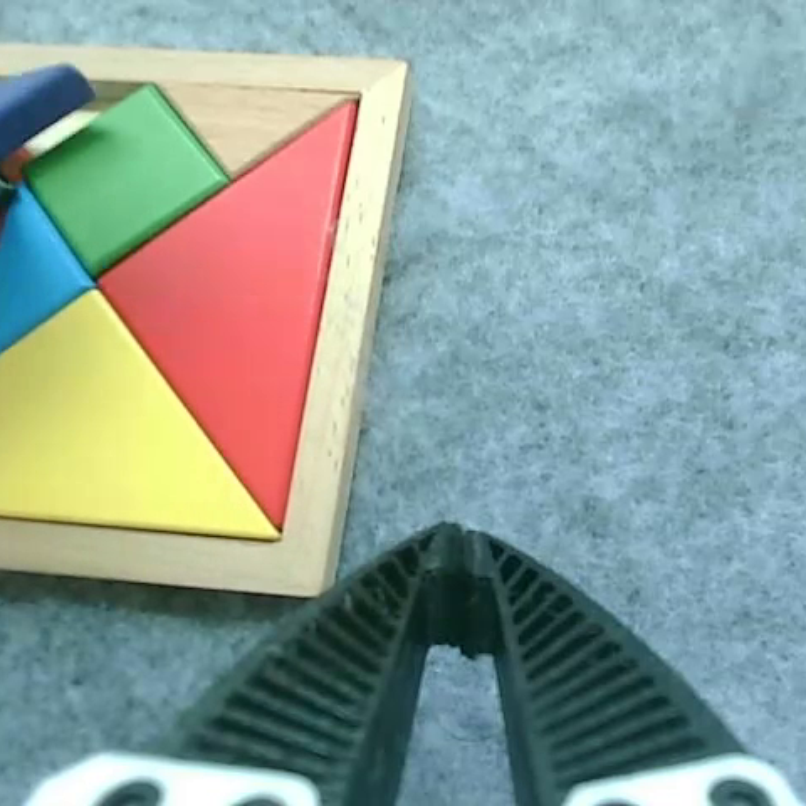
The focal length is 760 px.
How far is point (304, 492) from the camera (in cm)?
14.5
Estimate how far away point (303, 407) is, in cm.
14.9
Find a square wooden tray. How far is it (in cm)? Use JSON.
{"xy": [293, 566], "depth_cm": 14.2}
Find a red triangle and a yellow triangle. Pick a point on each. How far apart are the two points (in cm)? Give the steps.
Red triangle: at (220, 294), depth: about 15.6 cm
Yellow triangle: at (76, 432), depth: about 14.8 cm
Gap in the image plane: about 3.8 cm
Depth gap = 15.6 - 14.8 = 0.8 cm
Total distance = sqrt(gap in the image plane^2 + depth gap^2) = sqrt(3.8^2 + 0.8^2) = 3.9 cm
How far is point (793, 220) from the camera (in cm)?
16.7
